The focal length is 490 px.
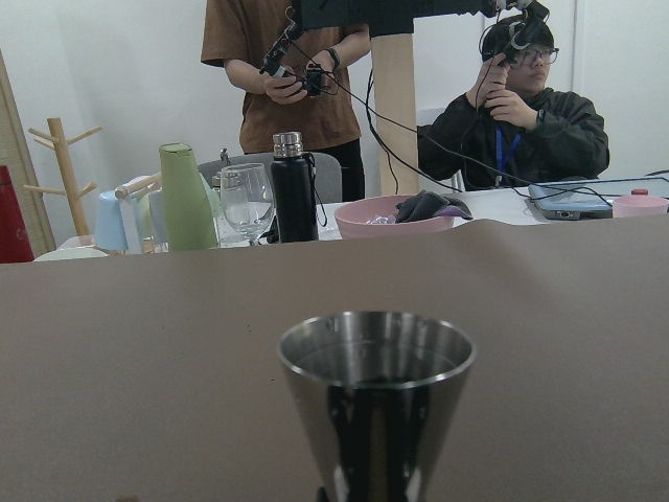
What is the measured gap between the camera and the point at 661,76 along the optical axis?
7.685 feet

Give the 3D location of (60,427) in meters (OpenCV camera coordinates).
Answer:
(-0.172, 0.109, 0.304)

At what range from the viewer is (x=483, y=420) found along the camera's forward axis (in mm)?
273

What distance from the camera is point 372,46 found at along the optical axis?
1110 millimetres

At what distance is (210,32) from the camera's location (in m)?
1.482

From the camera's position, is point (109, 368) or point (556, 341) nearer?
point (556, 341)

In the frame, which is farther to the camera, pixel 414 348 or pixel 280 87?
pixel 280 87

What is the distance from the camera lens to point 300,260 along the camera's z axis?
1.845 ft

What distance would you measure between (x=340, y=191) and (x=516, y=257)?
888 millimetres

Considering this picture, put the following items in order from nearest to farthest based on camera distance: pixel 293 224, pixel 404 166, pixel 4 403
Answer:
pixel 4 403 < pixel 293 224 < pixel 404 166

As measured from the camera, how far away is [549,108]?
4.636ft

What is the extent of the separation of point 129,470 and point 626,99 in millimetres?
2770

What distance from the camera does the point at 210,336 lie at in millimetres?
403

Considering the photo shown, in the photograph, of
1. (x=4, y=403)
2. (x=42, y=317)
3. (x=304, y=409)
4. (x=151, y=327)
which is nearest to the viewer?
(x=304, y=409)

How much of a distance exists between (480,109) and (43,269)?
1.139 meters

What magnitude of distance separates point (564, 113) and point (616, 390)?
1.294m

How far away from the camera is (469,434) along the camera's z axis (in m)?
0.263

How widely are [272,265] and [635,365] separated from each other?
1.201 ft

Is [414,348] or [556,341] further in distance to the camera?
[556,341]

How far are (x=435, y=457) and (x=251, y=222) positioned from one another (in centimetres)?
61.1

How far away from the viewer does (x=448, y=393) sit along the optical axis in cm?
11.1

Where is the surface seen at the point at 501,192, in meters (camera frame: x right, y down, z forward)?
(0.419, -0.154, 1.226)

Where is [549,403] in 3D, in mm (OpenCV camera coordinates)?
(124, 87, 282)
